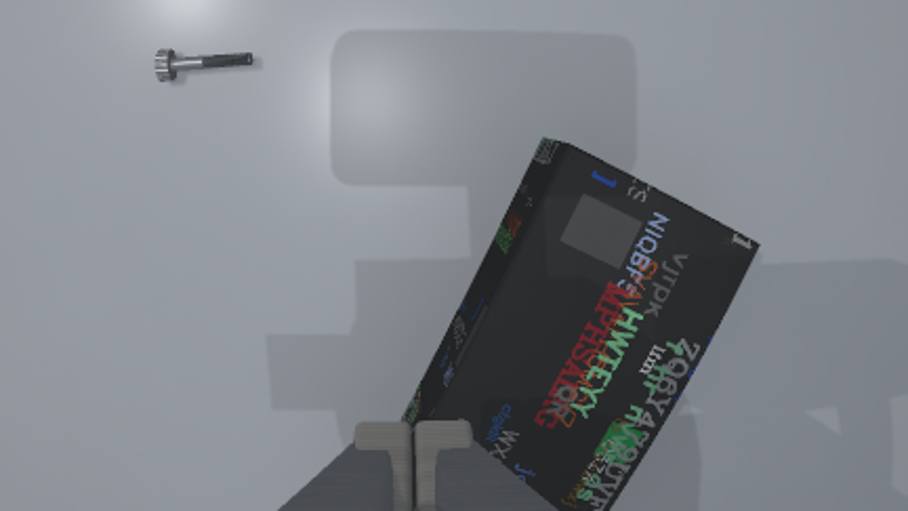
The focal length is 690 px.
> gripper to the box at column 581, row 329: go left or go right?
right
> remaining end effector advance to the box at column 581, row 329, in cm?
5.6 cm
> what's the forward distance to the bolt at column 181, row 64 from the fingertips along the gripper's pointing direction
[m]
0.086 m
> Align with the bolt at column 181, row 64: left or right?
left
